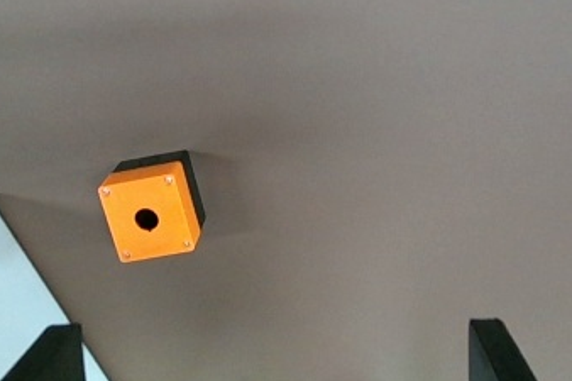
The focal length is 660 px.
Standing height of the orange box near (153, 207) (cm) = 6.2
